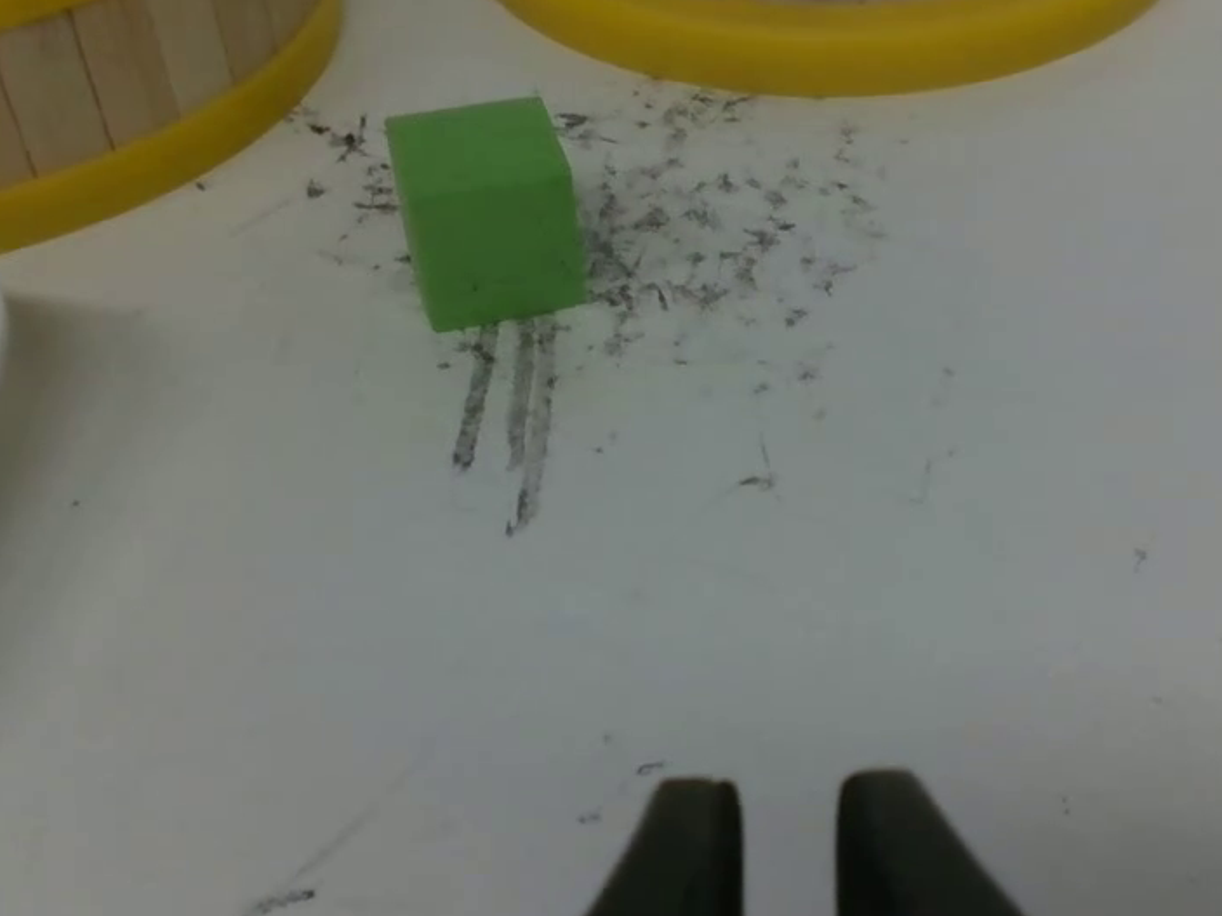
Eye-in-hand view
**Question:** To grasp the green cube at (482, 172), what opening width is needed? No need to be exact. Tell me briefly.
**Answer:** The real-world width of the green cube at (482, 172) is close to 3 cm.

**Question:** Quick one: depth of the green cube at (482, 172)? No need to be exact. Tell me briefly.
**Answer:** The green cube at (482, 172) appears at a camera distance of 32 cm.

